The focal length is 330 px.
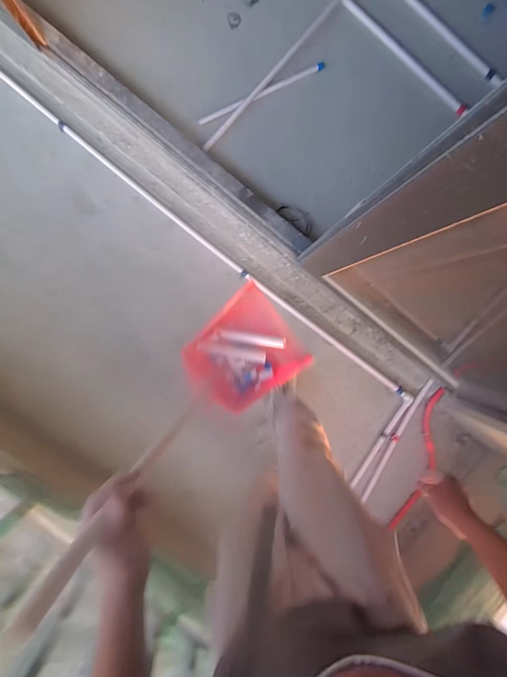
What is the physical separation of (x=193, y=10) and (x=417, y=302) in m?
1.39

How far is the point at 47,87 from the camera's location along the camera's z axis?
1.19 meters

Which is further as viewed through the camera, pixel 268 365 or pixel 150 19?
pixel 150 19

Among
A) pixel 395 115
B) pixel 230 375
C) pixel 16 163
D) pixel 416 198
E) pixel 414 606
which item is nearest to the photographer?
pixel 416 198

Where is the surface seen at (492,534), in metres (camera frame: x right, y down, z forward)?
(0.389, 0.317, 0.541)

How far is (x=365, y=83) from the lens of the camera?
120.2 centimetres

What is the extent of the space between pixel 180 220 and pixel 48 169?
529 millimetres

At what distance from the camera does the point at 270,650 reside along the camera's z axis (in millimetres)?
477

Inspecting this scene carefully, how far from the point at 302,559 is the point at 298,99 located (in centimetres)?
146.0

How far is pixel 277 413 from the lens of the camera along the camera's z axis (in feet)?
3.87

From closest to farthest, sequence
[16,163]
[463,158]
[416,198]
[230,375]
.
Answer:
[463,158] → [416,198] → [230,375] → [16,163]

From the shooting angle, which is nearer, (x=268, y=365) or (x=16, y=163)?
(x=268, y=365)

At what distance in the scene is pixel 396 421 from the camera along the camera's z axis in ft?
4.48

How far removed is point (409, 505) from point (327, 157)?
138.8 cm

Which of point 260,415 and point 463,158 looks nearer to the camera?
point 463,158

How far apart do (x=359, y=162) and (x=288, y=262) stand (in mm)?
439

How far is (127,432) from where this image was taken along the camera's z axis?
1.31 meters

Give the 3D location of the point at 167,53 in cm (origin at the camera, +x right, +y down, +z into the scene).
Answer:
(-30.7, -102.2, 119.6)

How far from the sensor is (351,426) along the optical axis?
4.552 feet

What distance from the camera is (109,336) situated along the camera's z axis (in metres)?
1.27

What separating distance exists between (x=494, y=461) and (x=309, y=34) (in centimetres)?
173.1

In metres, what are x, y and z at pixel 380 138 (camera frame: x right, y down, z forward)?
(0.446, -0.702, 1.173)

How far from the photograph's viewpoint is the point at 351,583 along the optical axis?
527 millimetres
